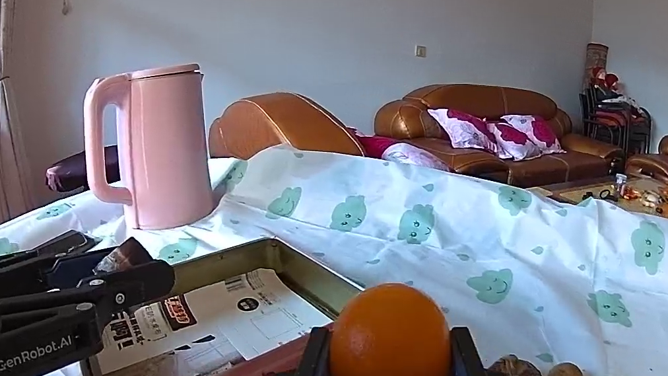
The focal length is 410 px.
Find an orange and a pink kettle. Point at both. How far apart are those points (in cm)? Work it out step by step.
Orange: at (390, 344), depth ≈ 10.1 cm
Pink kettle: at (163, 153), depth ≈ 46.6 cm
Difference across the image ≈ 32.2 cm
Depth difference = 46.6 − 10.1 = 36.5 cm
Distance = √(difference across the image² + depth difference²) = √(32.2² + 36.5²) = 48.7 cm
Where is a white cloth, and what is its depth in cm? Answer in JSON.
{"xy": [603, 287], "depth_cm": 38.7}
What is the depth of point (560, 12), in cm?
359.3
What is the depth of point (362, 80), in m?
2.76
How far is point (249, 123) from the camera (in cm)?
155.9
